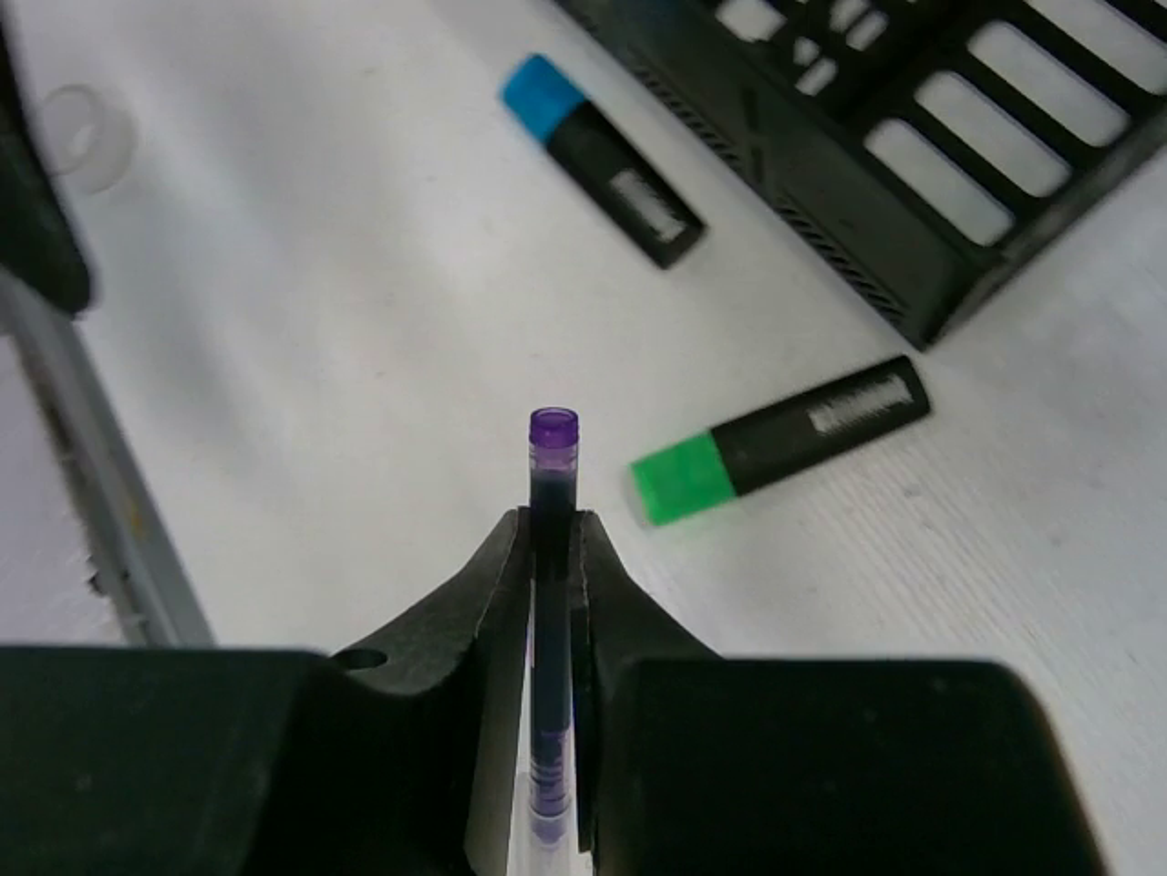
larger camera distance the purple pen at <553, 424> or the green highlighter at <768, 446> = the green highlighter
